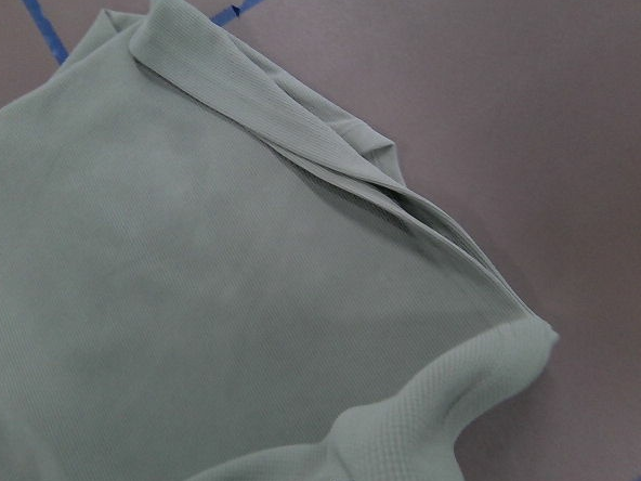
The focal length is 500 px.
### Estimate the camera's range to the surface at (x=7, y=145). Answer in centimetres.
~36.0 cm

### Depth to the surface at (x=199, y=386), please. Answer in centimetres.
~32.2 cm

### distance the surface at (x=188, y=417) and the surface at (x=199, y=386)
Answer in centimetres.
~2.0 cm

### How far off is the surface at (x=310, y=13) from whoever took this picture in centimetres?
~35.7 cm

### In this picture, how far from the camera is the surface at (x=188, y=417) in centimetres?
~31.9 cm

